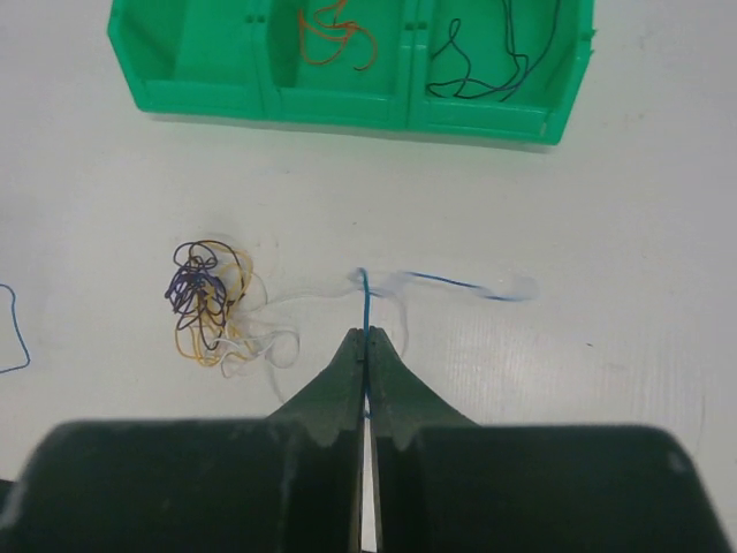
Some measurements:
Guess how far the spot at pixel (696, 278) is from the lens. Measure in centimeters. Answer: approx. 35.1 centimeters
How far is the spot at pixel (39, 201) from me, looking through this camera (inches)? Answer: approx. 16.7 inches
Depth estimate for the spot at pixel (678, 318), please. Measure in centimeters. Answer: approx. 34.8 centimeters
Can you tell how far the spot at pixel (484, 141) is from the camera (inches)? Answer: approx. 15.2 inches
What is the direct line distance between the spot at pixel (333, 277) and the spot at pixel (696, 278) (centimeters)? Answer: approx. 29.0 centimeters
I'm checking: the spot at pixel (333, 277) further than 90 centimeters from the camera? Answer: no
